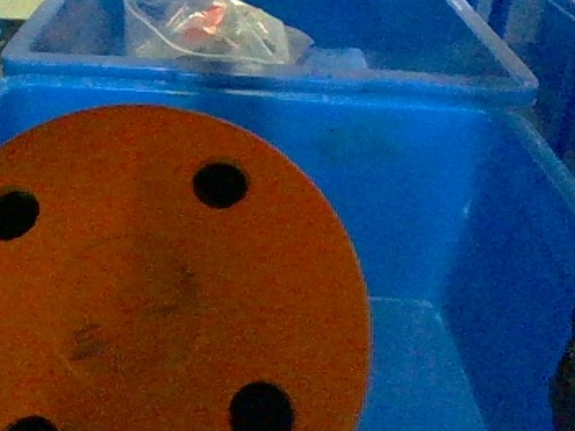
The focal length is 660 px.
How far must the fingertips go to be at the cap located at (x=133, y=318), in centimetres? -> 3.9 cm.
